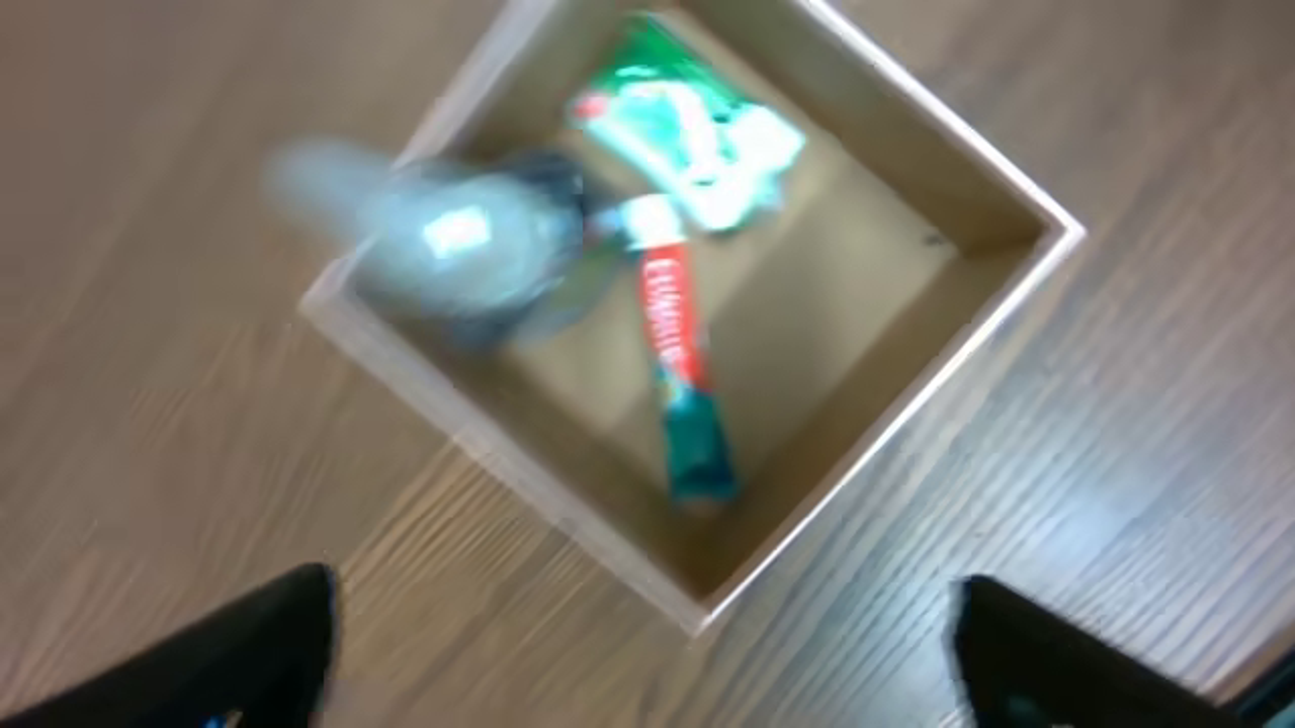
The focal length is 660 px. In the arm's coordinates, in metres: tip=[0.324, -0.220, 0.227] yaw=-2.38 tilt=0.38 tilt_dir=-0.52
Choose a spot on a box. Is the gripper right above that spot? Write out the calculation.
Box: at (893, 415)
Going straight down, the gripper lands at: (699, 392)
Offset right in the image ≈ 0.069 m
Offset up in the image ≈ 0.006 m, ignoring height (the point only appears below the landing spot because of the viewpoint)
Image right, in the arm's axes = (cos(yaw), sin(yaw)) = (cos(-2.38), sin(-2.38)) = (-0.724, -0.690)
Image up, in the arm's axes = (-sin(yaw), cos(yaw)) = (0.690, -0.724)
Move = offset right × image right + offset up × image up = 0.069 × (-0.724, -0.690) + 0.006 × (0.690, -0.724) = (-0.046, -0.052) m
New position = tip + move = (0.324, -0.220) + (-0.046, -0.052) = (0.278, -0.272) m
Distance to move = √((-0.046)² + (-0.052)²) = 0.069 m
Lined up (within 0.02 m)? 0.069 ≥ 0.02, so no
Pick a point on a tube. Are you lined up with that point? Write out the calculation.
Tube: at (674, 375)
Going straight down, the gripper lands at: (699, 392)
Offset right in the image ≈ -0.012 m
Offset up in the image ≈ 0.008 m
Image right, in the arm's axes = (cos(yaw), sin(yaw)) = (cos(-2.38), sin(-2.38)) = (-0.724, -0.690)
Image up, in the arm's axes = (-sin(yaw), cos(yaw)) = (0.690, -0.724)
Move = offset right × image right + offset up × image up = -0.012 × (-0.724, -0.690) + 0.008 × (0.690, -0.724) = (0.014, 0.002) m
New position = tip + move = (0.324, -0.220) + (0.014, 0.002) = (0.338, -0.218) m
Distance to move = √(0.014² + 0.002²) = 0.014 m
Lined up (within 0.02 m)? 0.014 < 0.02, so yes
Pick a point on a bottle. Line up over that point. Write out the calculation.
Bottle: at (466, 243)
Going straight down, the gripper lands at: (699, 392)
Offset right in the image ≈ -0.054 m
Offset up in the image ≈ 0.057 m
Image right, in the arm's axes = (cos(yaw), sin(yaw)) = (cos(-2.38), sin(-2.38)) = (-0.724, -0.690)
Image up, in the arm's axes = (-sin(yaw), cos(yaw)) = (0.690, -0.724)
Move = offset right × image right + offset up × image up = -0.054 × (-0.724, -0.690) + 0.057 × (0.690, -0.724) = (0.078, -0.004) m
New position = tip + move = (0.324, -0.220) + (0.078, -0.004) = (0.402, -0.224) m
Distance to move = √(0.078² + (-0.004)²) = 0.078 m
Lined up before moving (within 0.02 m)? 0.078 ≥ 0.02, so no
